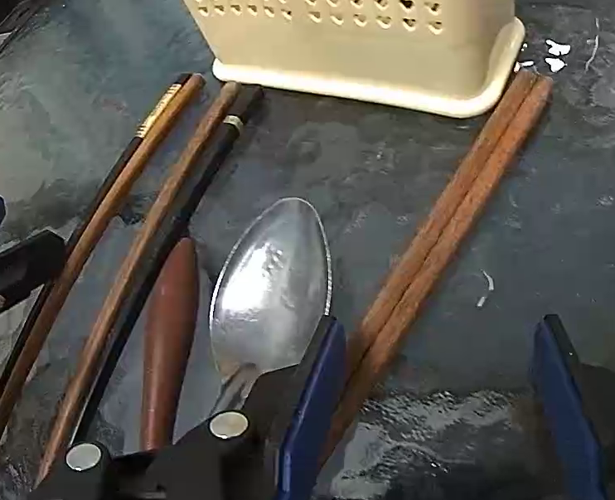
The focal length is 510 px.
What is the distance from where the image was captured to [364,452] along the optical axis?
5.00 inches

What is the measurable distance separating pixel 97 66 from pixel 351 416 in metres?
0.258

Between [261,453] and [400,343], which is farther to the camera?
[400,343]

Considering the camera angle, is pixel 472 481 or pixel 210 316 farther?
pixel 210 316

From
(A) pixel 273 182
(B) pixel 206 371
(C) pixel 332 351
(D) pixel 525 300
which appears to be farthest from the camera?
(A) pixel 273 182

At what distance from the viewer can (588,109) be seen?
156 millimetres

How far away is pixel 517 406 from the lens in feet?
0.389

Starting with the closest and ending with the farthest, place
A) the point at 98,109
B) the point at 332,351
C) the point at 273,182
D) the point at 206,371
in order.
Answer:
the point at 332,351
the point at 206,371
the point at 273,182
the point at 98,109

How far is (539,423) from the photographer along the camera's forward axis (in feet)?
0.375

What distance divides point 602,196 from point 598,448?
0.321 ft

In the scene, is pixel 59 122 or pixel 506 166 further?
pixel 59 122

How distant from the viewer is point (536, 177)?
0.150 meters

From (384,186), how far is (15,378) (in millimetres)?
161

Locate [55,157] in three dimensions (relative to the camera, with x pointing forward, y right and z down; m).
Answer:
(0.247, -0.138, -0.044)

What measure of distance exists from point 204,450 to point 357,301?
0.080 metres

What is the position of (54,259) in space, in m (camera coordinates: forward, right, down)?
(0.183, -0.100, 0.006)

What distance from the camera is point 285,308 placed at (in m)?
0.139

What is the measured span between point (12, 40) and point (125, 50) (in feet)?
0.664

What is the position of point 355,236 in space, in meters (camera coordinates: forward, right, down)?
(0.161, 0.015, -0.004)

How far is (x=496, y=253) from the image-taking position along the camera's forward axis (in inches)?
5.59

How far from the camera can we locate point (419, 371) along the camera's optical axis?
0.133 meters

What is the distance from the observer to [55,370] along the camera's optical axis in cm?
17.5

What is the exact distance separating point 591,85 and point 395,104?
0.075 meters
